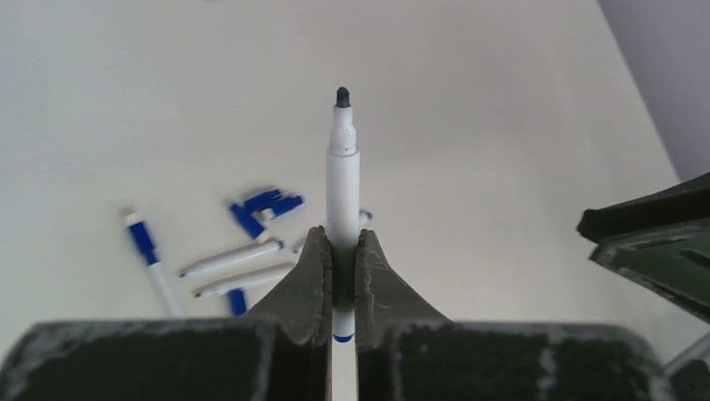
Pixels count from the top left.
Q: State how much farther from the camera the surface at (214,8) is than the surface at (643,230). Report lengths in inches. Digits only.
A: 8.4
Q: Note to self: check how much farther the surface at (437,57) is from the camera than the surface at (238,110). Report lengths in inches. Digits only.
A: 5.1
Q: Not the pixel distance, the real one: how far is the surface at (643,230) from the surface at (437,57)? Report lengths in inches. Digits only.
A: 14.9
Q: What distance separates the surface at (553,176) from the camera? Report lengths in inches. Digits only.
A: 22.3
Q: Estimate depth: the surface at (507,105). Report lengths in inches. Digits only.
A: 22.2
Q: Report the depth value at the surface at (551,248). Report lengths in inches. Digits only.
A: 20.8
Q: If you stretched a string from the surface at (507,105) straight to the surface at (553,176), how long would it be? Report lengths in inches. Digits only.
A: 4.3
